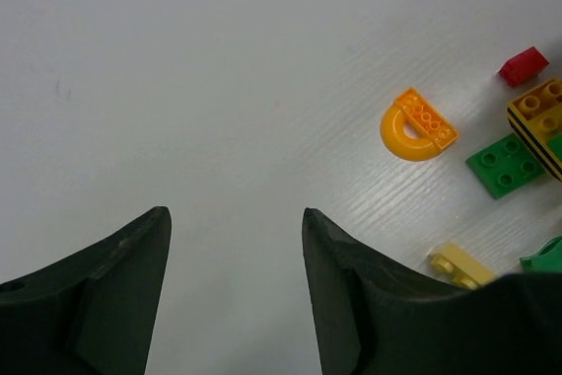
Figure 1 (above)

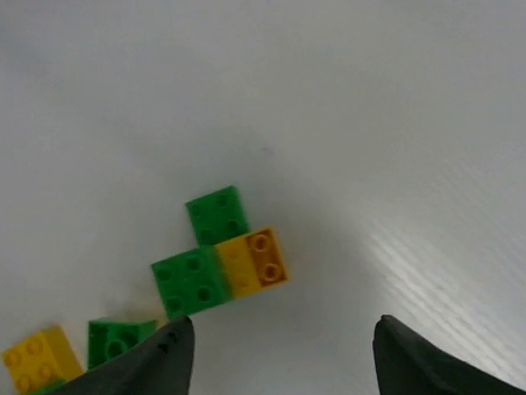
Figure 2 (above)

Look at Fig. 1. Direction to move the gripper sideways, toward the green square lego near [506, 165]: right.
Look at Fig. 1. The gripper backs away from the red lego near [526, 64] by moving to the left.
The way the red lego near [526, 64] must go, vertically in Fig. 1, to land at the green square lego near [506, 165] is down.
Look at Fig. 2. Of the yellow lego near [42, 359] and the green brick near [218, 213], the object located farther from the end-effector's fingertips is the yellow lego.
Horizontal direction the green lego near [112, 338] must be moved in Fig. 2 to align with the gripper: right.
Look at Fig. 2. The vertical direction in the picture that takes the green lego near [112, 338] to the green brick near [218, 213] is up.
